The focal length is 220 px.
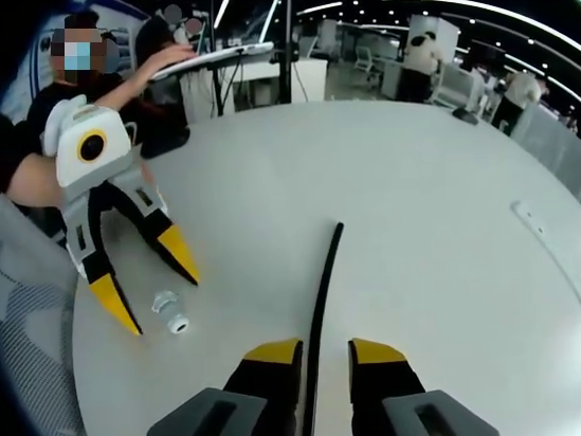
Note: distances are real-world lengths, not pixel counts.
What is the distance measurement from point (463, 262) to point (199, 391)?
240 mm

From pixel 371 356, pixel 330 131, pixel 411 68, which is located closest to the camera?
pixel 371 356

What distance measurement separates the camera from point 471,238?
0.182m

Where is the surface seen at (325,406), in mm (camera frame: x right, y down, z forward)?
(17, 111, 97)

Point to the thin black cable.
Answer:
[327,276]

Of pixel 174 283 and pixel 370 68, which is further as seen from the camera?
pixel 370 68

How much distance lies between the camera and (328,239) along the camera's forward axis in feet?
0.622

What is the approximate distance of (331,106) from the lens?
0.463 m

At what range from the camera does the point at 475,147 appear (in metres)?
0.362

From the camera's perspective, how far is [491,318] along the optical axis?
0.118m

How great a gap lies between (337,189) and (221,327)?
0.177 m

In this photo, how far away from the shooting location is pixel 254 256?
180mm

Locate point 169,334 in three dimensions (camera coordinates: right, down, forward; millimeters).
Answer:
(-91, 82, 131)

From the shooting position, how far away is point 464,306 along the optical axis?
132mm

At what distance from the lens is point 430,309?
0.136m

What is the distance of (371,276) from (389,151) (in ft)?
0.731

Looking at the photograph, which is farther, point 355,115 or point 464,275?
point 355,115

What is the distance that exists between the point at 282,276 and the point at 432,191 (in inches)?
8.31
